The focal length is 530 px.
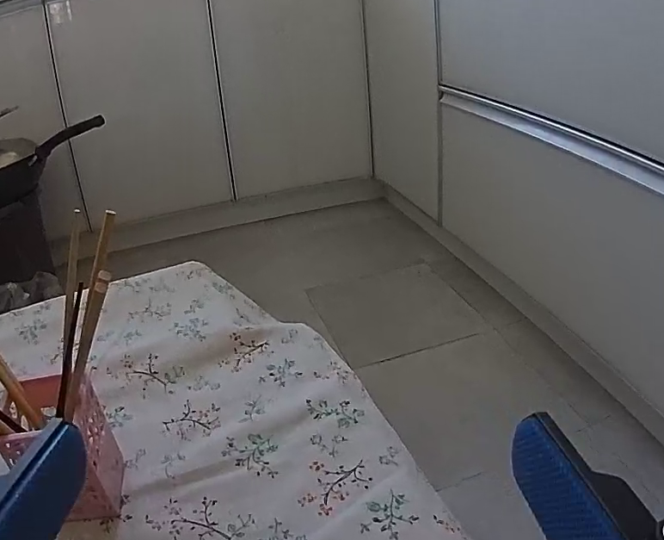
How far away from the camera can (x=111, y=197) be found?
4.248 feet

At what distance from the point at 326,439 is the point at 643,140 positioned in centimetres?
52.5

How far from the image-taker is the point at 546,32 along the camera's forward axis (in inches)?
27.24

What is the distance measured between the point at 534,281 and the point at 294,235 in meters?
0.701

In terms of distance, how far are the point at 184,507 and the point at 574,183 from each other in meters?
0.677

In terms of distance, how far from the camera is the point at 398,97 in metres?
1.239

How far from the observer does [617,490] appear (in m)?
0.081

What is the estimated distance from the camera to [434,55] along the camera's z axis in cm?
102.6

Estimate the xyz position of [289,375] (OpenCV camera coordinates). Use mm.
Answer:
(-41, 102, 511)

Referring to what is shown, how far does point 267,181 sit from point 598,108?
0.955m

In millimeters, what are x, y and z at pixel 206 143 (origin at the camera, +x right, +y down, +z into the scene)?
(-321, -328, 1320)

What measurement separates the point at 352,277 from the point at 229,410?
74.9cm

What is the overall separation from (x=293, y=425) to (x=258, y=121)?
3.426ft

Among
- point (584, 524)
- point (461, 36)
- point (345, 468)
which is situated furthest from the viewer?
point (461, 36)

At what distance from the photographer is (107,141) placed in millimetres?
1225

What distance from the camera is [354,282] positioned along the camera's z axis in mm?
1177

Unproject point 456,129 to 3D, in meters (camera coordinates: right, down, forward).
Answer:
(0.252, -0.281, 1.024)

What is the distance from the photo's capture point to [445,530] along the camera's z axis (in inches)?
13.46

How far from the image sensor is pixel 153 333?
56.4cm

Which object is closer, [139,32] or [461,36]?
[461,36]

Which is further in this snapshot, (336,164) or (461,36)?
(336,164)

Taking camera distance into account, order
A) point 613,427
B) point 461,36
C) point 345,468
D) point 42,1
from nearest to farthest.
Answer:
1. point 345,468
2. point 613,427
3. point 461,36
4. point 42,1

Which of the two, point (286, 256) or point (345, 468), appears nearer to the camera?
point (345, 468)
